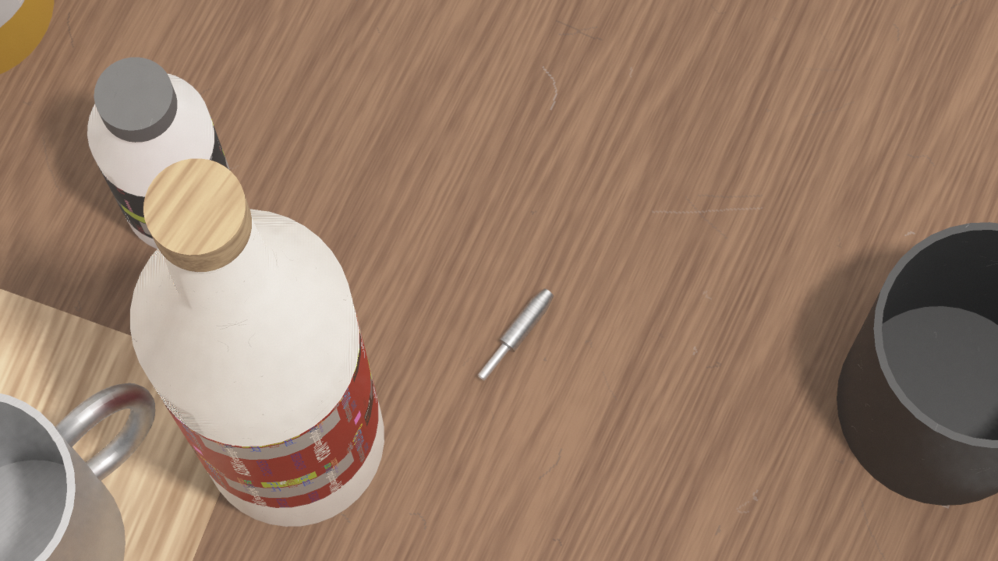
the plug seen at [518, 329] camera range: 96.7 centimeters.
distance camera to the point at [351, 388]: 82.1 centimeters.
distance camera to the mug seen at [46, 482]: 95.5 centimeters.
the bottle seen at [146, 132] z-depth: 87.6 centimeters.
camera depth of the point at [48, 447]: 92.4 centimeters.
